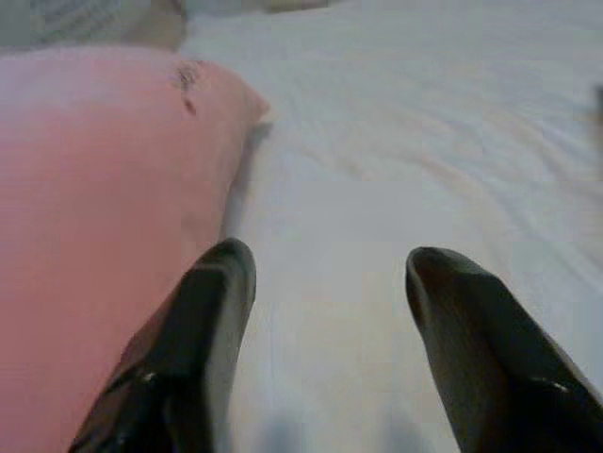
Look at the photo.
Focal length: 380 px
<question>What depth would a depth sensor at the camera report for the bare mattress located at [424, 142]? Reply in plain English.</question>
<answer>It's about 13.7 in away.</answer>
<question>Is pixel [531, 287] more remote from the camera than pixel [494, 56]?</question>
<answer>No.</answer>
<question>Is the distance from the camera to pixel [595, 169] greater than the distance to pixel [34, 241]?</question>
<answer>Yes.</answer>
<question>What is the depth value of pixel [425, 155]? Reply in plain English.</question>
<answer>Estimated at 13.0 in.</answer>
